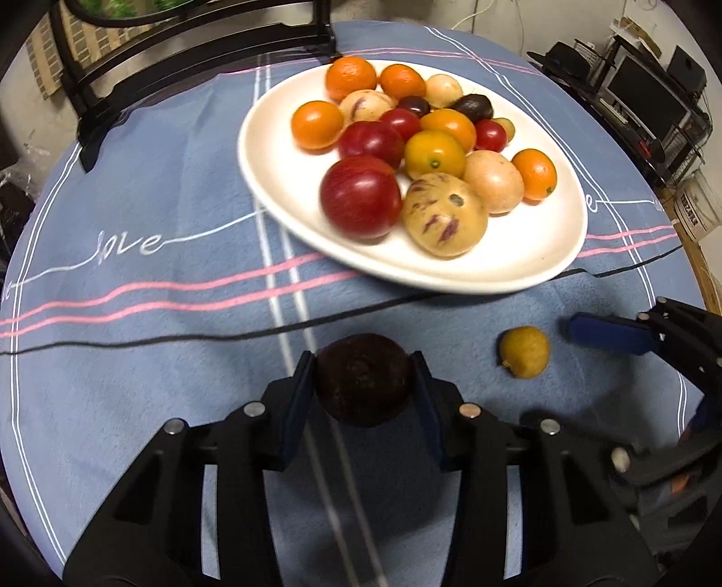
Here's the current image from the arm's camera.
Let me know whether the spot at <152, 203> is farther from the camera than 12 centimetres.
yes
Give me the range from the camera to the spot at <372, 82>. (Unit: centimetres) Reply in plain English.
The spot at <372, 82> sits 18.2 centimetres from the camera.
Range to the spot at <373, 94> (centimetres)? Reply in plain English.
In this image, the depth of the spot at <373, 94> is roughly 16.8 centimetres.
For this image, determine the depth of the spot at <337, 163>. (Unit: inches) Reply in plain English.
Relative to the camera, the spot at <337, 163> sits at a depth of 4.7 inches.
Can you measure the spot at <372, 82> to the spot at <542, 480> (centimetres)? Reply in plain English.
distance from the spot at <372, 82> to the spot at <542, 480> is roughly 25.7 centimetres
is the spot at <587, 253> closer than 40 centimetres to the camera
yes
